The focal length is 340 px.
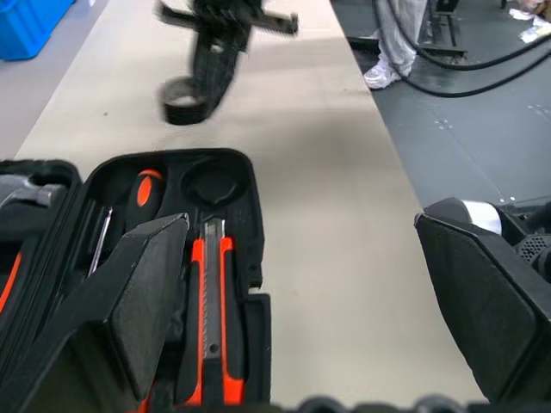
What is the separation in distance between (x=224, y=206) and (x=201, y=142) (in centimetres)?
10.0

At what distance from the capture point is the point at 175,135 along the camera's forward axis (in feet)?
1.13

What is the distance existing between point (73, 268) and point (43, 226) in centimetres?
5.1

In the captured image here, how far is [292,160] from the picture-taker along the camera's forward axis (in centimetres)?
31.7

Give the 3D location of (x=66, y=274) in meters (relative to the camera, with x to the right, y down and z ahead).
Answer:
(-0.141, 0.045, 0.227)

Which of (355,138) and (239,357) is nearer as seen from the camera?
(239,357)

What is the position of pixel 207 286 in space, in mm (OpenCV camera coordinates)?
(-45, 51, 221)

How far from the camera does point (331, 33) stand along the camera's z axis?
0.47 m

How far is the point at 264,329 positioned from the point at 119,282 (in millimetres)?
147

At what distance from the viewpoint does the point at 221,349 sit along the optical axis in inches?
7.78

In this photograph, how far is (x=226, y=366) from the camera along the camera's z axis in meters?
0.19

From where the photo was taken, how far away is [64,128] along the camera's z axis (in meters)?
0.36

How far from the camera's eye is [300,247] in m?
0.26

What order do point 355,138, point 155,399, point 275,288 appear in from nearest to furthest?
point 155,399
point 275,288
point 355,138

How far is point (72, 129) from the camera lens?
360 millimetres

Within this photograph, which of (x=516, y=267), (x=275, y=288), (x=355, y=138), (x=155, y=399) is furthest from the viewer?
(x=355, y=138)

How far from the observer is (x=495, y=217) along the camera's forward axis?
392 millimetres

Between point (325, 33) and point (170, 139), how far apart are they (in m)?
0.28

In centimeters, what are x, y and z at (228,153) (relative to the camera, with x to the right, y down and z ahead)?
(-4.0, -4.7, 29.1)

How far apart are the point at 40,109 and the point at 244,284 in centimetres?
34.8

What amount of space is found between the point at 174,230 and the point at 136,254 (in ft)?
0.07

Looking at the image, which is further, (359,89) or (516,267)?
(359,89)

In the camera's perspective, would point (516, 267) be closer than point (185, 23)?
Yes
